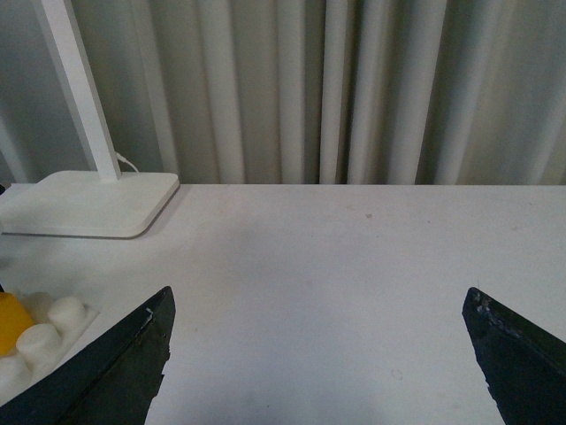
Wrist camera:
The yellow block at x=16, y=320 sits 0.282 m from the gripper's fingertips.
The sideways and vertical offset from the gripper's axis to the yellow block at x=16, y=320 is 0.216 m to the left and 0.137 m down.
